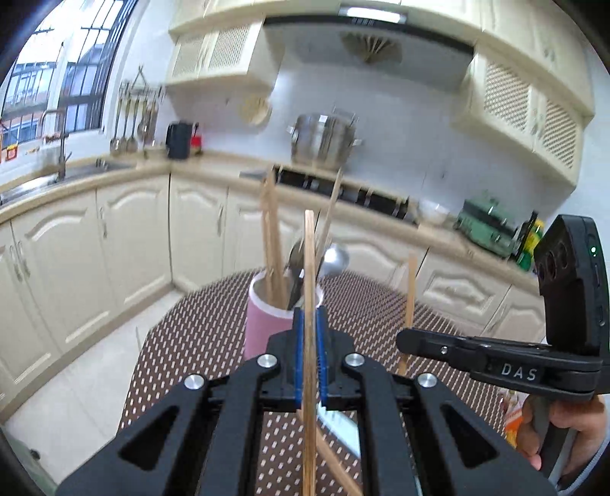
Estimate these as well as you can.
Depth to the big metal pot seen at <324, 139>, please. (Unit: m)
0.919 meters.

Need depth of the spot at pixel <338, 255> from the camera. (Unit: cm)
27.8 centimeters.

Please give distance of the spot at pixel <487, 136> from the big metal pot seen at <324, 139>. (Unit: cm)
83.4 centimeters.

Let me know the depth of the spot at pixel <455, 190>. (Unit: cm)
108.0 centimeters.

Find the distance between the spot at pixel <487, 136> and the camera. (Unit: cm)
79.5 centimeters.

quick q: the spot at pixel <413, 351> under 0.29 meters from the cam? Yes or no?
Yes.

